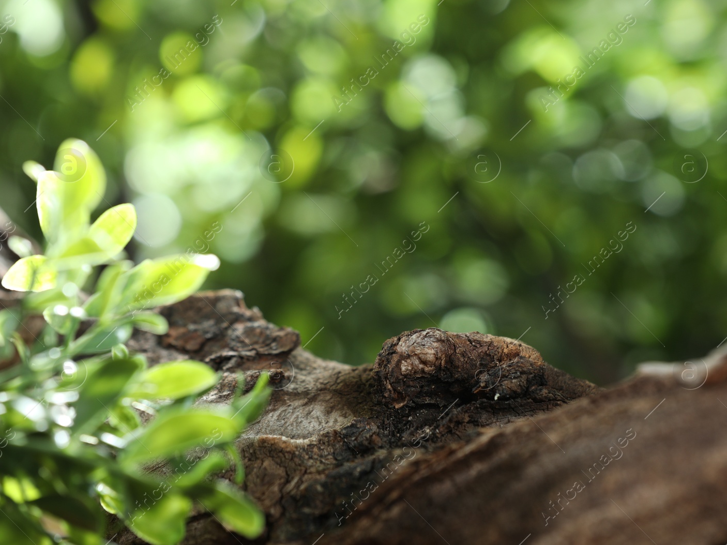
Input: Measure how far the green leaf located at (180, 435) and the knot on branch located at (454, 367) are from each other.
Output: about 81 mm
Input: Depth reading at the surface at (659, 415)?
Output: about 145 mm
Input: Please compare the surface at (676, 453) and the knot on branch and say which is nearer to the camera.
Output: the surface at (676, 453)
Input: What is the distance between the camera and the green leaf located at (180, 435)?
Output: about 134 mm
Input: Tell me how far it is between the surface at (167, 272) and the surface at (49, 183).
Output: about 29 mm
